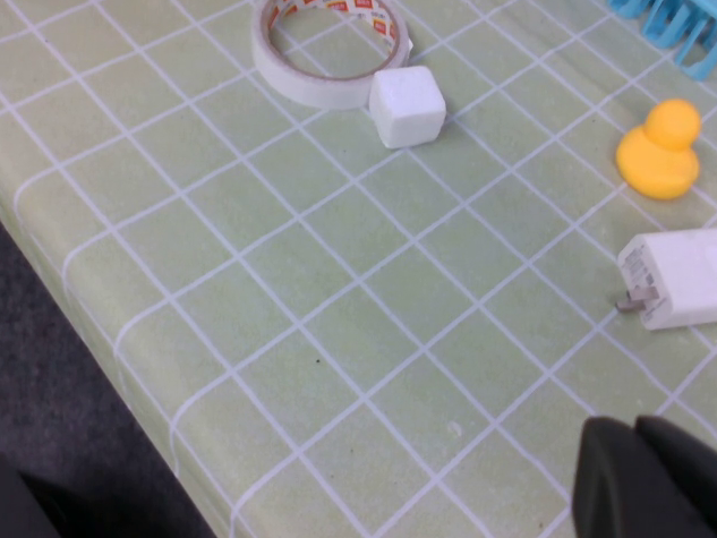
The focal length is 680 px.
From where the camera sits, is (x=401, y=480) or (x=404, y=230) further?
(x=404, y=230)

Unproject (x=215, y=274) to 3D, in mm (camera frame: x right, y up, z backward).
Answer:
(-73, -3, -347)

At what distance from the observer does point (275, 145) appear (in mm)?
395

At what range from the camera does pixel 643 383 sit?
0.351 m

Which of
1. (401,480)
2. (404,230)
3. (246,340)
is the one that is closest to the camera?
(401,480)

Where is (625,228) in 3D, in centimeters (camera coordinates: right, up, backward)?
(15.3, 2.3, -39.9)

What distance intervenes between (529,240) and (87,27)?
11.50 inches

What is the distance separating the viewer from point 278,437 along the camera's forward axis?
0.309 m

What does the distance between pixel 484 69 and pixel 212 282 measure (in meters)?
0.231

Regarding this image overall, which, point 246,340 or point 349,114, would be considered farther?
point 349,114

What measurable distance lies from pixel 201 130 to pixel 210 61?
54mm

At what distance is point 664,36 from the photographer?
47.6cm

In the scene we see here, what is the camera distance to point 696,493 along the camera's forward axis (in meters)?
0.089

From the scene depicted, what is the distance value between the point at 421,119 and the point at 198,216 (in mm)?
136

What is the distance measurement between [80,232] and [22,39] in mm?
143

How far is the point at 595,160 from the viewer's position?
42.2 cm

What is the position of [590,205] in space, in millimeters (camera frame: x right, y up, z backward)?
(135, 37, -404)

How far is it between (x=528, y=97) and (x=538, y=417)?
0.695ft

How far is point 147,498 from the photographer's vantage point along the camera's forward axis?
1.053 metres

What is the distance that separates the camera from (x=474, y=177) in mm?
403

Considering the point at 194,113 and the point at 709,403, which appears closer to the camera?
the point at 709,403

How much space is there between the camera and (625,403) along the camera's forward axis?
1.126 ft

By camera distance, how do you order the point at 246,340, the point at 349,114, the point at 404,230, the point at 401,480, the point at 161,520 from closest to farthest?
the point at 401,480, the point at 246,340, the point at 404,230, the point at 349,114, the point at 161,520
